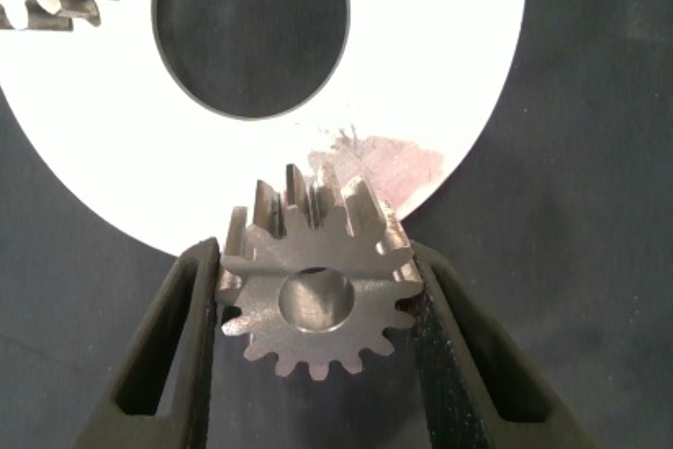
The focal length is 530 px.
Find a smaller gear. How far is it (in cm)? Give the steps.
Pixel: (318, 295)
Endpoints: (224, 251), (410, 298)
Span in the image = sqrt((410 - 224)^2 + (298 - 251)^2) = 192 px
Real span: about 3.8 cm
Depth = focal length * real span / span in the image = 530 * 3.8 / 192 = 10.5 cm
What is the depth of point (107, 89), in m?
0.145
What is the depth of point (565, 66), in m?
0.149
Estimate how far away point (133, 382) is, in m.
0.084
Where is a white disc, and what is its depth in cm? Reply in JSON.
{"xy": [84, 128], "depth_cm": 14.9}
